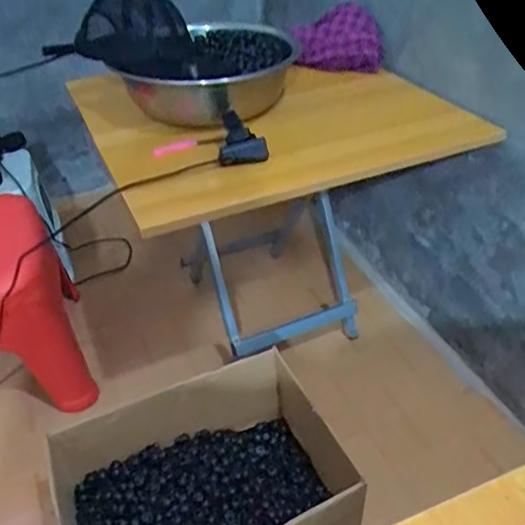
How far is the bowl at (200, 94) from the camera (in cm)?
102.9
